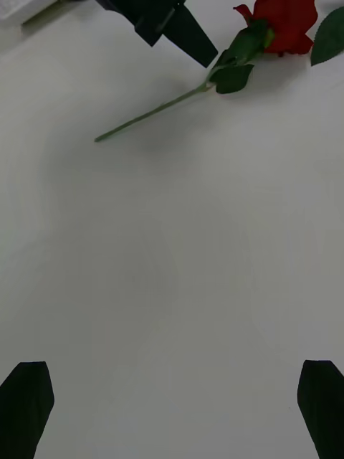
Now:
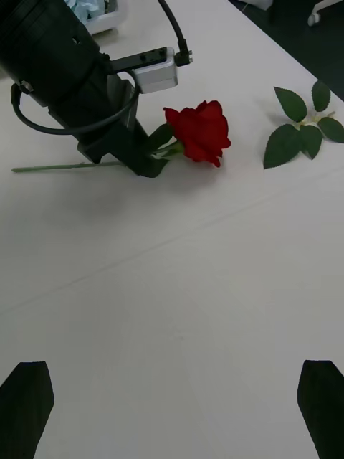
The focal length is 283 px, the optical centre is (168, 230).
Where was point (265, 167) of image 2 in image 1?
[312, 64]
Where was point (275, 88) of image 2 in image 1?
out of view
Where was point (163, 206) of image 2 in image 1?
[205, 120]
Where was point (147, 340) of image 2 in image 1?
[195, 237]
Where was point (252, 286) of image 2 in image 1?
[296, 183]
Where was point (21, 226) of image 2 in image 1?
[80, 154]
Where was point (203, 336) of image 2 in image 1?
[247, 231]
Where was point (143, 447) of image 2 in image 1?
[195, 321]
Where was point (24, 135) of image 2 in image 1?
[73, 75]
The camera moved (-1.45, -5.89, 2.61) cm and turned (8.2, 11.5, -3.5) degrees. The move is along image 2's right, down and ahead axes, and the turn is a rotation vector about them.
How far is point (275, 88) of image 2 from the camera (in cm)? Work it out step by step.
Same point in image 1: out of view, so can't triangulate
Estimated depth ~ 39.0 cm
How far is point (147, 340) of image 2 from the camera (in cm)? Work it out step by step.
Same point in image 1: (195, 237)
Lens distortion: small
With the camera's turn undone = (195, 237) rotated by (-8.2, -11.5, 3.5) degrees = (136, 278)
Parallax in y = 278 - 340 = -62 px
Pixels from centre = 278 - 230 = 48 px
Depth = (focal length * move down - pixels from centre * move ahead) / parallax = (283 * (-5.89) - 48 * 2.61) / (-62) = (-1666.87 - 125.28) / (-62) = -1792.15 / (-62) = 28.9 cm
